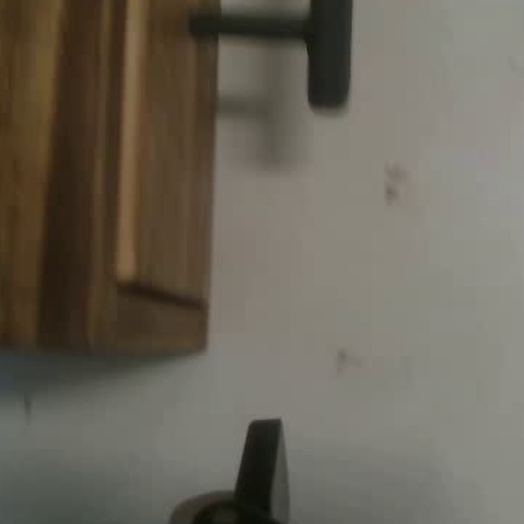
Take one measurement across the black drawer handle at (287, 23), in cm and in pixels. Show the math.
Physical size ≈ 5.4 cm
Opposite edges: (189, 20), (351, 25)
Size in the image = sqrt((351 - 189)^2 + (25 - 20)^2) = 162 px
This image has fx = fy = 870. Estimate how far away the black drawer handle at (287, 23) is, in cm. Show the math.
Distance = focal length * physical size / size in the image = 870 * 5.4 / 162 = 29.0 cm
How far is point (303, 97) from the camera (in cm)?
36.0
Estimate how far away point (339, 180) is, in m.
0.356
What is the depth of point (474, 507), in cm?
34.2
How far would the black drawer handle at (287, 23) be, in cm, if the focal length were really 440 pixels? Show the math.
Distance = focal length * physical size / size in the image = 440 * 5.4 / 162 = 14.7 cm
